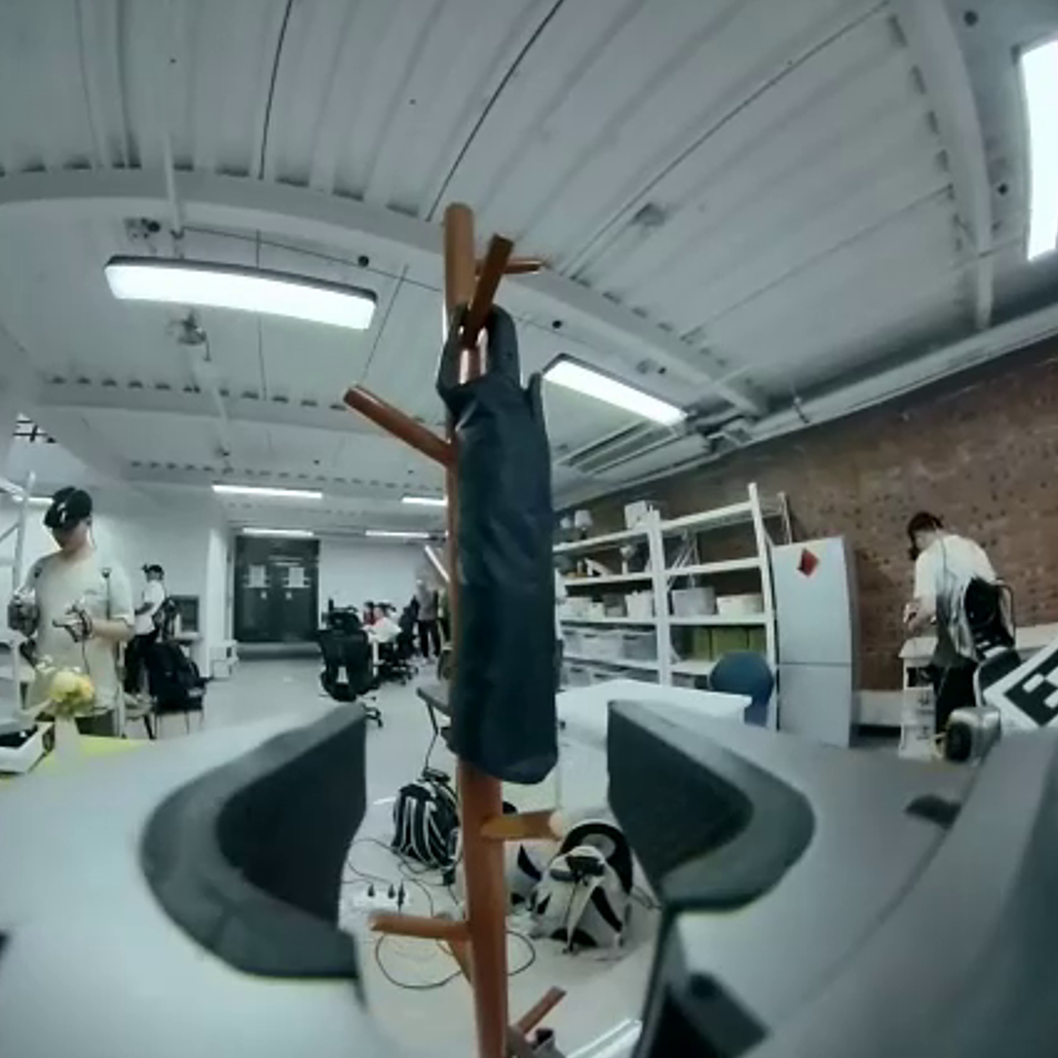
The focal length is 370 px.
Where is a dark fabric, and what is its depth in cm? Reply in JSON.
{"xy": [501, 725], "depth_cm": 17.6}
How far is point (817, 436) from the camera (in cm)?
244.7
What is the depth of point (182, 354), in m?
1.944
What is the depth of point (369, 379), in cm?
253.7
